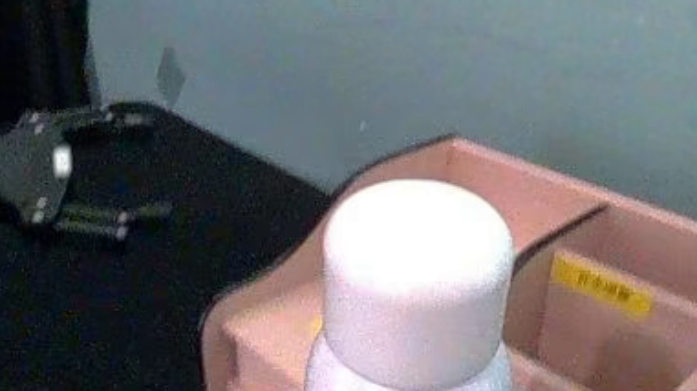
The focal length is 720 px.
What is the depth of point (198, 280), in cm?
54.6
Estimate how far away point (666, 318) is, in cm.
31.1
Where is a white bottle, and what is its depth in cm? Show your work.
Position in the image: (407, 384)
Edge pixels: (306, 376), (509, 379)
Apparent span = √((509 − 306)² + (379 − 376)²) = 203 px
Physical span ≈ 3.7 cm
Distance from the camera = focal length × physical span ÷ apparent span = 720 × 3.7 ÷ 203 = 13.1 cm
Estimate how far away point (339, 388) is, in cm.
12.7
